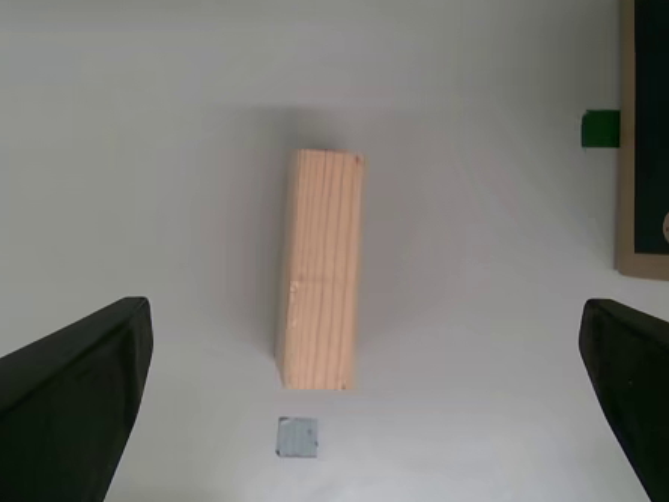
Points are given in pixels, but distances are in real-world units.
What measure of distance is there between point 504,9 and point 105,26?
0.249 m

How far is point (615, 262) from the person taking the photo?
39.5 centimetres

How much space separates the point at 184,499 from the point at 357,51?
293 mm

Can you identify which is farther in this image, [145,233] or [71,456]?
[145,233]

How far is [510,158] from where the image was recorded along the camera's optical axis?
1.253 ft

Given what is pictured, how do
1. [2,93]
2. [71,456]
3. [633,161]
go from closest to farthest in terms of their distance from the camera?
[71,456] → [2,93] → [633,161]

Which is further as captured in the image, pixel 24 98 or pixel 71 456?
pixel 24 98

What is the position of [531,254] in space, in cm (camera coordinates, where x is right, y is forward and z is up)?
(12.6, 38.6, -0.3)

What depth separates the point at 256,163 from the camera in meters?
0.355

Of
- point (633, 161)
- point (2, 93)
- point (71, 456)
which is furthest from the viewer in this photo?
point (633, 161)

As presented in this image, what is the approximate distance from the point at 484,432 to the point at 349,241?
0.170 m

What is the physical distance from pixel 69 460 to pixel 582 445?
1.273 ft

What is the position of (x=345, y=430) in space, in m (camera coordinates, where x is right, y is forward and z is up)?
(0.006, 0.370, -0.111)

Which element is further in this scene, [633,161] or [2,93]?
[633,161]

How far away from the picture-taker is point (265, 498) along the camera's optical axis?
0.364 metres

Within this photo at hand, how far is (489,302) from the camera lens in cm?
38.3

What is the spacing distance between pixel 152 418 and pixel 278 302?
0.336 ft

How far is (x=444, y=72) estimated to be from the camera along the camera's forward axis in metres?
0.373

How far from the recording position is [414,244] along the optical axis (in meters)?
0.373

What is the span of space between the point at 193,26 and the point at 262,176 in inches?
3.92

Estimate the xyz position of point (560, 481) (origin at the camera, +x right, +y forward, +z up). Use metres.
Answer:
(0.146, 0.395, -0.150)

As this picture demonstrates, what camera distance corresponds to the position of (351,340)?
0.308 m

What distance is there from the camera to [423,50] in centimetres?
37.0
